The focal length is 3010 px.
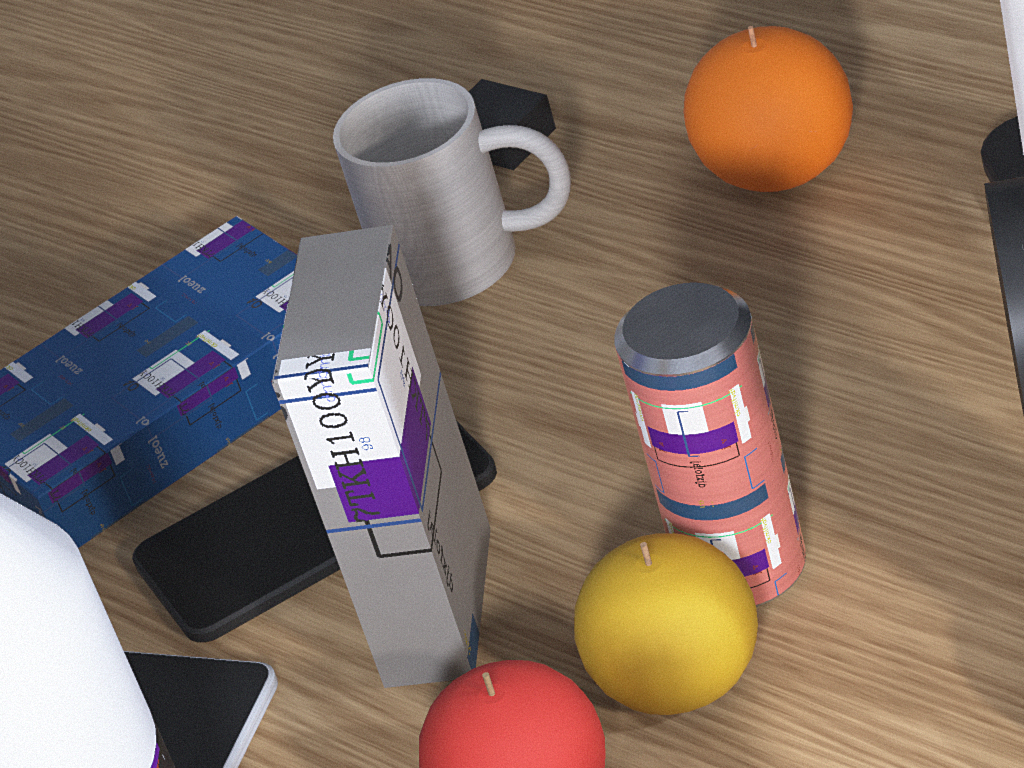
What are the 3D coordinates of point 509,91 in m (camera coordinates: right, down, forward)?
(-0.001, -0.145, 1.490)

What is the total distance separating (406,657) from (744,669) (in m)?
0.141

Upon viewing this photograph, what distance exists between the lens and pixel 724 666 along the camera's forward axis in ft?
3.746

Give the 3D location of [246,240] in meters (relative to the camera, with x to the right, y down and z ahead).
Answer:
(-0.125, -0.068, 1.418)

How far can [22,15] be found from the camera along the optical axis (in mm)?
1701

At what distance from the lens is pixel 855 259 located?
136.3cm

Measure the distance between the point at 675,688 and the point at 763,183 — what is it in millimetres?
329

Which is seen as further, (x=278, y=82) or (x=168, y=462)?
(x=278, y=82)

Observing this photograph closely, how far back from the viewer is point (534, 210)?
1403 mm

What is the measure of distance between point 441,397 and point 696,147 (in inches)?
9.43

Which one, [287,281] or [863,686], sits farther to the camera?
[287,281]

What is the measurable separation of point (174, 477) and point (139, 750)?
0.373 m

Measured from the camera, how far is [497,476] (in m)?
1.306

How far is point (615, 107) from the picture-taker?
149.8 centimetres

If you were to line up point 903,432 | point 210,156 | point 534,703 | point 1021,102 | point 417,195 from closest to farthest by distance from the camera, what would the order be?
point 1021,102, point 534,703, point 903,432, point 417,195, point 210,156

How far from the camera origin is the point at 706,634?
1.134 m

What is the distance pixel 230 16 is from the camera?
1.648 meters
